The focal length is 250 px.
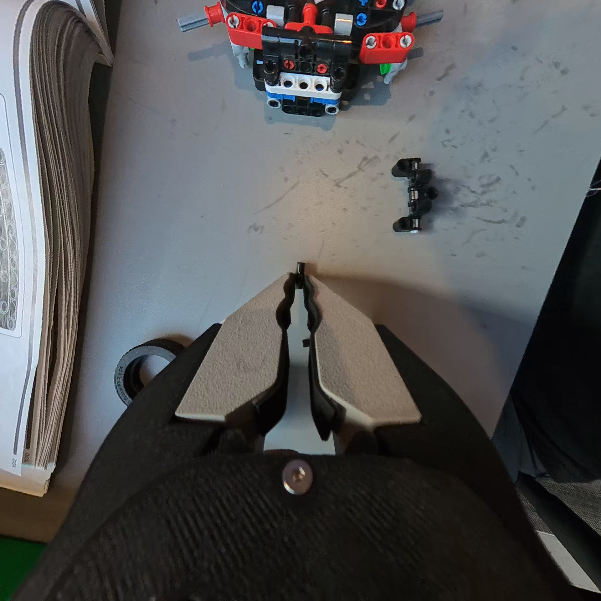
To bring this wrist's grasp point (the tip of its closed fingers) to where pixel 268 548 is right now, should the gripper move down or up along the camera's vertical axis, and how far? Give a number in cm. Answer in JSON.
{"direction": "down", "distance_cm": 5.6}

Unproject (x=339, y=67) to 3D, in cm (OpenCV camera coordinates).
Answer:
(1.8, -10.9, 11.7)

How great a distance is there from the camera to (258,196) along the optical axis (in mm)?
150

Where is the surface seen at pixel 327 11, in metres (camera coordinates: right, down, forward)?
(0.013, -0.134, 0.117)

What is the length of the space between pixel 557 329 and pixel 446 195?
15.4 cm

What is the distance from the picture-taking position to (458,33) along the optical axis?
142mm

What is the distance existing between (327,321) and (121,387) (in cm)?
12.9

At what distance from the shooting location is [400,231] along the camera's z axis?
0.491 feet

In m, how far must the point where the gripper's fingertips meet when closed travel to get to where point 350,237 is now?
0.04

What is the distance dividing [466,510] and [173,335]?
156 mm

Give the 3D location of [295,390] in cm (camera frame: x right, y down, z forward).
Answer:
(-0.3, 5.7, 16.1)

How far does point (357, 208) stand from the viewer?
151 millimetres

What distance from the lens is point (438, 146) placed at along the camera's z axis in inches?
5.85

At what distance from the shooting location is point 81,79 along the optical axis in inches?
4.91

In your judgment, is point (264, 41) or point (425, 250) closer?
point (264, 41)

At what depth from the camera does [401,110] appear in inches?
5.76

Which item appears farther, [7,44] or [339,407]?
[7,44]

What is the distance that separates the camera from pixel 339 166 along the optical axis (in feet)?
0.49

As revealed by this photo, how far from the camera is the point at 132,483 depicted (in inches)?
2.05

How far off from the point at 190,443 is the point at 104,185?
0.525 feet

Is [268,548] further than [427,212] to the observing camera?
No

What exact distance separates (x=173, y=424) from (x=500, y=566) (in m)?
0.07

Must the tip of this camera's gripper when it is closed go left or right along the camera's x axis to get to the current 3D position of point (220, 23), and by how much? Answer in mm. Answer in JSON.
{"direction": "left", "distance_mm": 44}

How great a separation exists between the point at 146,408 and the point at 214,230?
11.1 centimetres

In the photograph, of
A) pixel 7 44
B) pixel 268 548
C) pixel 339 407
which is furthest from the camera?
pixel 7 44

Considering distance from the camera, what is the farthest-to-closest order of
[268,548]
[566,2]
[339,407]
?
1. [566,2]
2. [339,407]
3. [268,548]

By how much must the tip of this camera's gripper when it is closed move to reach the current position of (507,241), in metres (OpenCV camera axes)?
(0.127, -0.021, 0.002)
